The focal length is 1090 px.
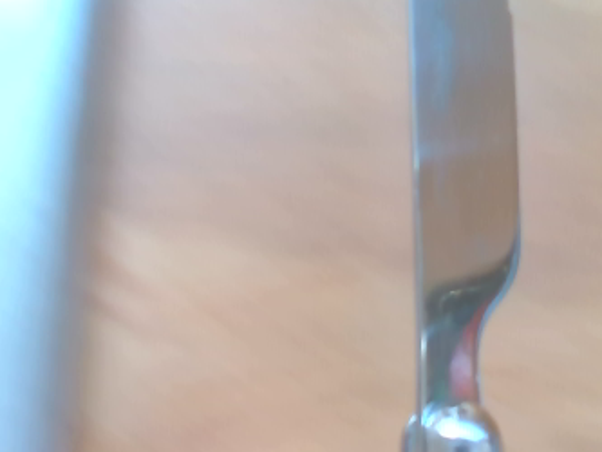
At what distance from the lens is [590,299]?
0.689 feet

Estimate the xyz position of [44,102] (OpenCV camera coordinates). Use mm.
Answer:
(-49, -24, 209)

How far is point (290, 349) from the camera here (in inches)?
8.14

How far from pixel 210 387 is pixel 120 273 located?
2.8cm

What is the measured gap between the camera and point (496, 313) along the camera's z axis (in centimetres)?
20.9

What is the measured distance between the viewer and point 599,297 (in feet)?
0.69

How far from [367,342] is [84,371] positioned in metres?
0.05

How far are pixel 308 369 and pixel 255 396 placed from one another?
0.44 inches

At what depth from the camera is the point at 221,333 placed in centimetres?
20.6

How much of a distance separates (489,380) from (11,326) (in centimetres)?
9.1

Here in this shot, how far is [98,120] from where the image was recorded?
0.684 feet

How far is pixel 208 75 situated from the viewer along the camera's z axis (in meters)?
0.21

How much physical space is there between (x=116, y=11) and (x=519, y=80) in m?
0.08

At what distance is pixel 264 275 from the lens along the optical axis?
208mm

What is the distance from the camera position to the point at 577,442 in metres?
0.21

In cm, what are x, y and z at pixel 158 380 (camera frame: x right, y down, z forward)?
(-2.7, 2.9, 20.5)

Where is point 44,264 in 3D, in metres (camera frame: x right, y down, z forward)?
(-0.049, 0.007, 0.206)
